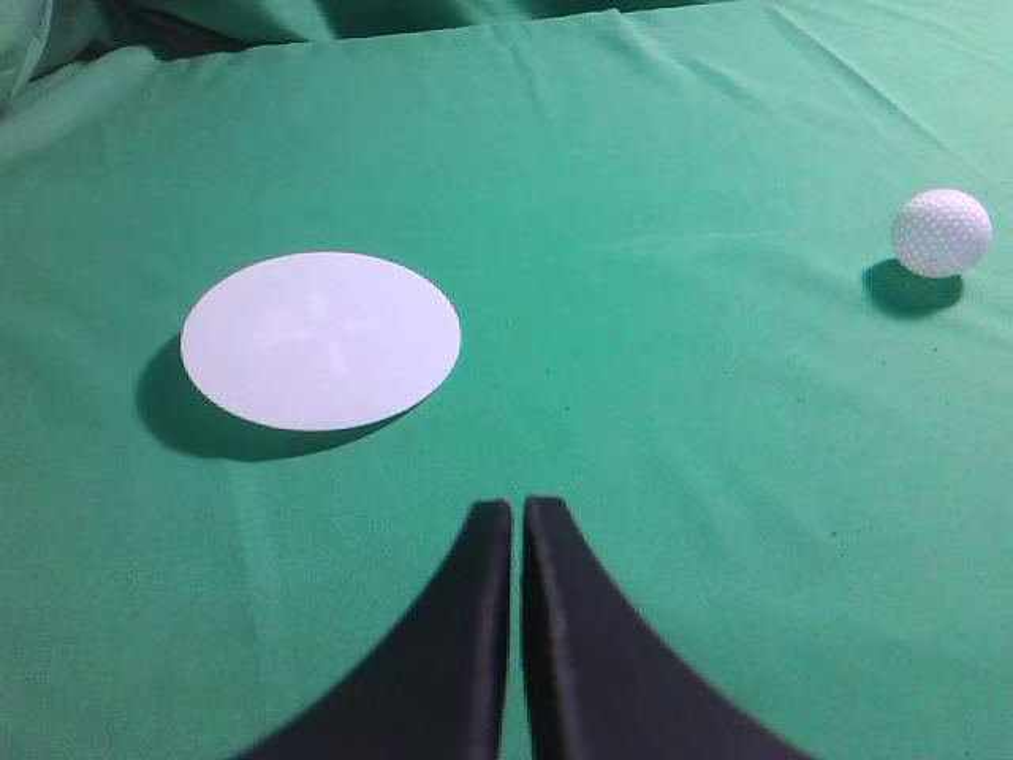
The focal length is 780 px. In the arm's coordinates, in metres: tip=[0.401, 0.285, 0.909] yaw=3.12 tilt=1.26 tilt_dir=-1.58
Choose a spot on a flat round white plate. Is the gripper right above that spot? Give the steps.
Flat round white plate: pixel (322, 341)
Going straight down, the gripper lands: below the picture
Error right in the picture ≈ -0.090 m
Error up in the picture ≈ 0.196 m
Picture right, in the arm's axes = (cos(yaw), sin(yaw)) = (cos(3.12), sin(3.12)) = (-1.000, 0.022)
Picture up, in the arm's axes = (-sin(yaw), cos(yaw)) = (-0.022, -1.000)
Move = error right · picture right + error up · picture up = -0.090 · (-1.000, 0.022) + 0.196 · (-0.022, -1.000) = (0.086, -0.198) m
New position = tip + move = (0.401, 0.285) + (0.086, -0.198) = (0.487, 0.087) m
Length of the move = √(0.086² + (-0.198)²) = 0.216 m
Lined up (within 0.02 m)? 0.216 ≥ 0.02, so no
